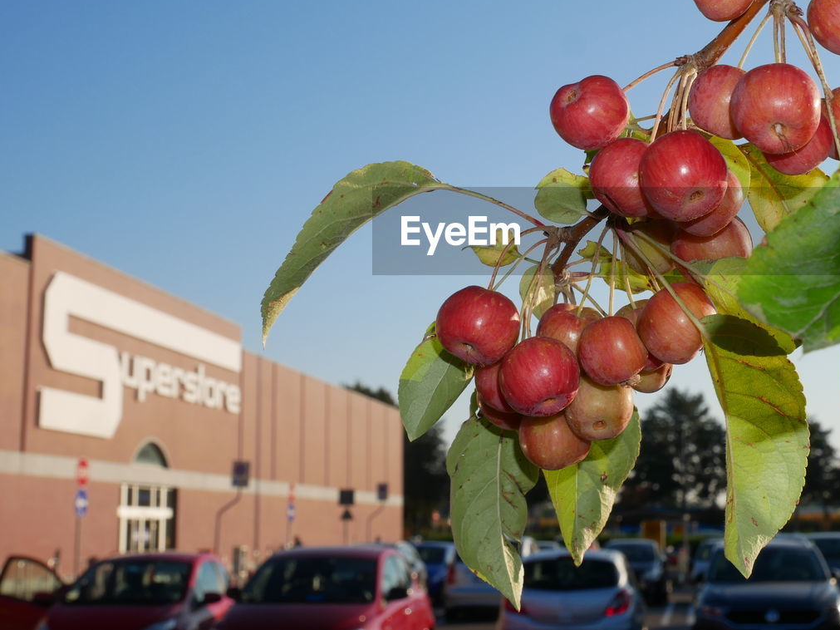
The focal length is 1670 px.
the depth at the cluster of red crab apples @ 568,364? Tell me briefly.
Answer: About 0.540 meters from the camera.
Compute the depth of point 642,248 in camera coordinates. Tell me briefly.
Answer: 0.579 meters from the camera.
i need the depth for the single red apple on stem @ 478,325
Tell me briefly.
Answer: 0.553 meters, roughly.
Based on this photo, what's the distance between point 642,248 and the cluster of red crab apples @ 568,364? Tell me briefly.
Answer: Approximately 0.060 meters.
